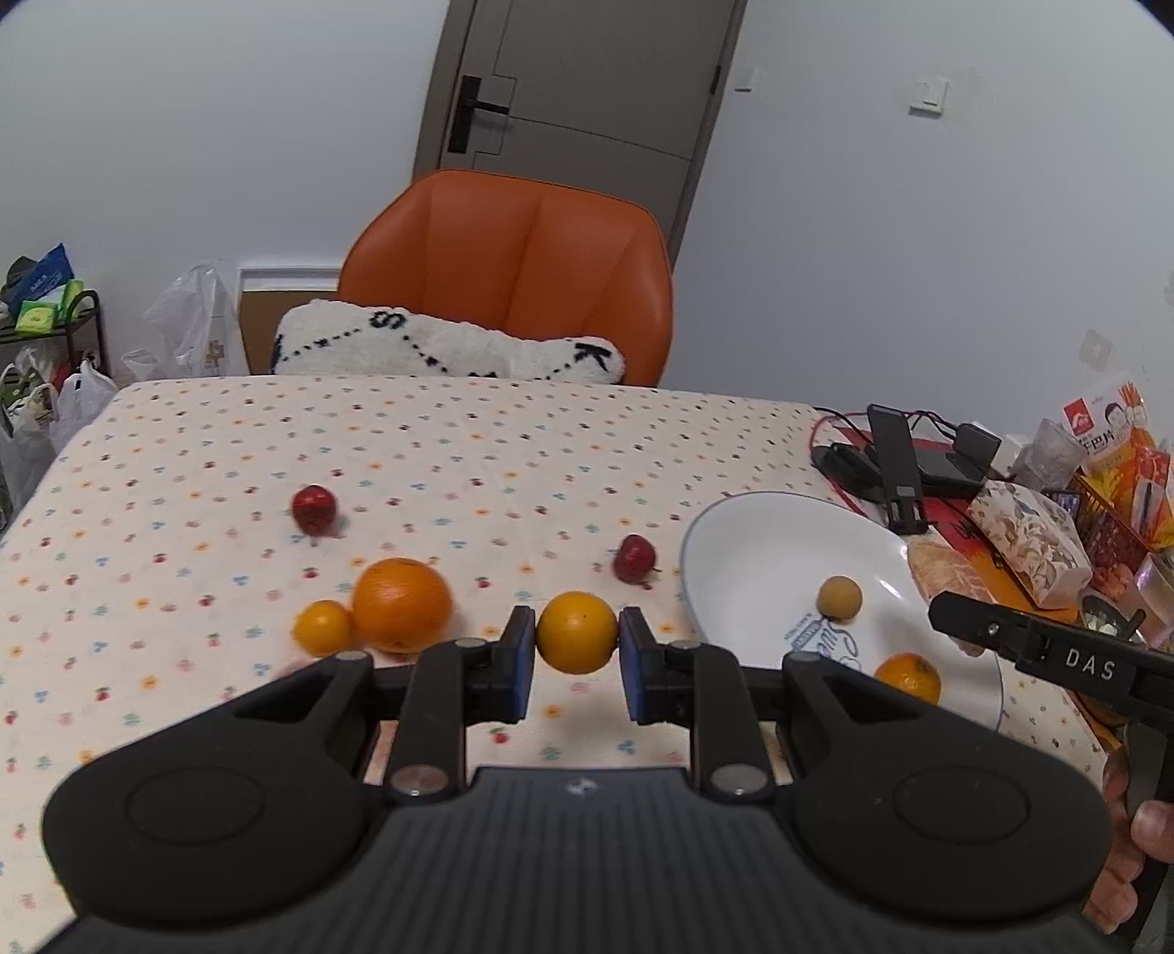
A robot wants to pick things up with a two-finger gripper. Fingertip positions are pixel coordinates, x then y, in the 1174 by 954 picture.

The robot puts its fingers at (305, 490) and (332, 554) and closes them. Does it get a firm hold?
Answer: Yes

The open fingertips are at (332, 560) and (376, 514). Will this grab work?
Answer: No

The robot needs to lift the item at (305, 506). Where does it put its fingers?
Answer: [[277, 542], [352, 501]]

